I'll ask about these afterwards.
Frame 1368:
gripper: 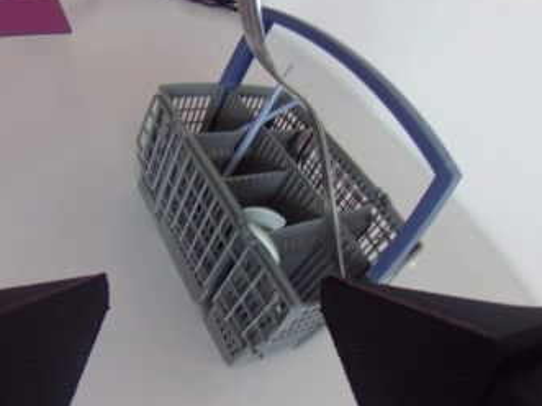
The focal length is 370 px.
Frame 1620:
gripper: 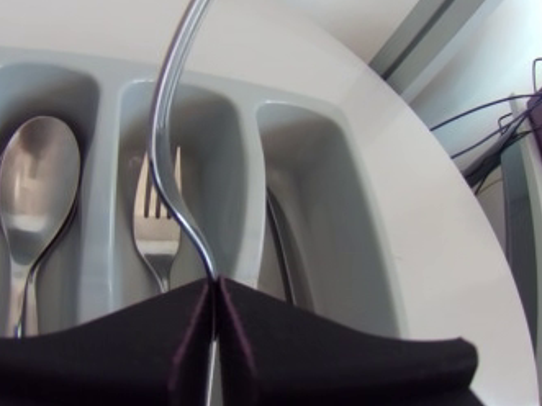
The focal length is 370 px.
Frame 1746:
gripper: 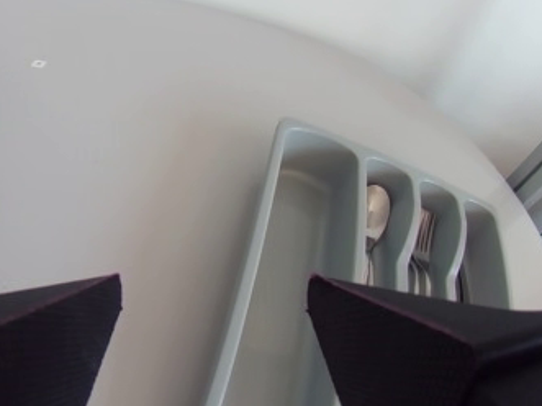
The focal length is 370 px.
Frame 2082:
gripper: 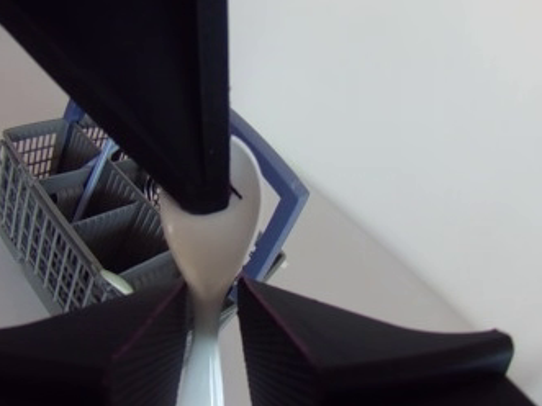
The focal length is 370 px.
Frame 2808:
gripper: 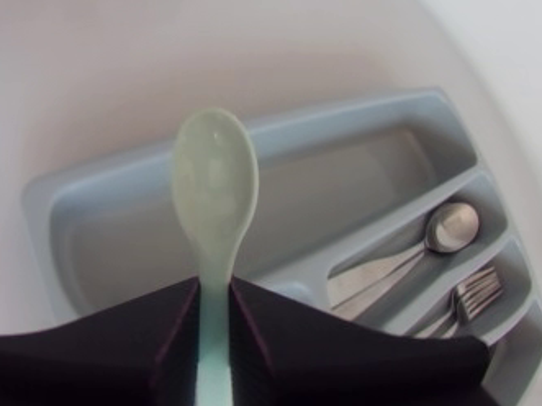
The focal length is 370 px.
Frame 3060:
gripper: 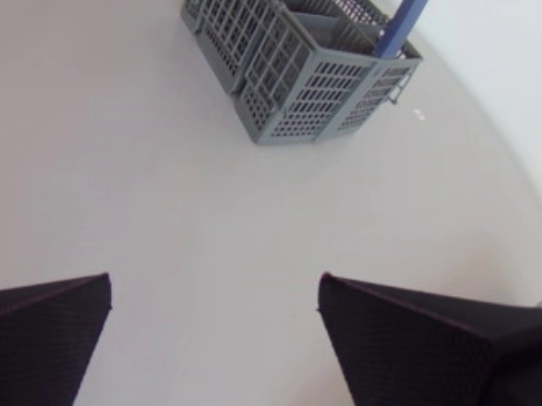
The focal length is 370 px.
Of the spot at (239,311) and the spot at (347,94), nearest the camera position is the spot at (239,311).
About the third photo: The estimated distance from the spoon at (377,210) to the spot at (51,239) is 303 mm.
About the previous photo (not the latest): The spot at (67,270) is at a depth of 165 mm.
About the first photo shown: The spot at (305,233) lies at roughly 267 mm from the camera.
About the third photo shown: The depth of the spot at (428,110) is 603 mm.
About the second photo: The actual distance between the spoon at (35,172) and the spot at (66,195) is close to 18 mm.
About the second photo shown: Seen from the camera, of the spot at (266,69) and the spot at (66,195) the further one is the spot at (266,69).
